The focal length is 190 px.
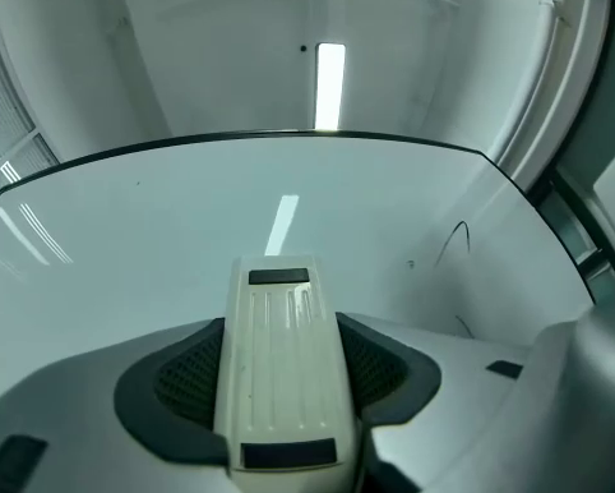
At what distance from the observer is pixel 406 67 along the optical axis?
4.373ft

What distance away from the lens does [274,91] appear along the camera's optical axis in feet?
4.349

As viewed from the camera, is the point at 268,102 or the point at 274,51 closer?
the point at 274,51

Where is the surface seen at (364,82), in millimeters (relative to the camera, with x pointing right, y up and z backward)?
(594, 1513, -1437)

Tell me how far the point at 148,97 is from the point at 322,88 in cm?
141.5

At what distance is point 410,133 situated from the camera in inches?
78.86

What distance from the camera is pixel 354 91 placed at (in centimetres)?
149.6

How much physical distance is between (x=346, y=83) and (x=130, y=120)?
6.432 feet

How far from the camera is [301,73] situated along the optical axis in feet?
4.117

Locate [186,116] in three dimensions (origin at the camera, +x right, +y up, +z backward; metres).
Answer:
(-1.021, 1.127, -1.238)

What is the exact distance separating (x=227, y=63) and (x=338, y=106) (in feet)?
3.106

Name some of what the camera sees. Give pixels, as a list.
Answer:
- eraser [281,377]

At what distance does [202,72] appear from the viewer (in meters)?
0.998

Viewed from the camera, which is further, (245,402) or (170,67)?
(170,67)

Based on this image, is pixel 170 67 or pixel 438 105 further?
pixel 438 105

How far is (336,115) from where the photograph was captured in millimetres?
1308

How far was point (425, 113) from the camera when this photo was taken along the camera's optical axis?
1.783 m

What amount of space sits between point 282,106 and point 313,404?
6.335 ft
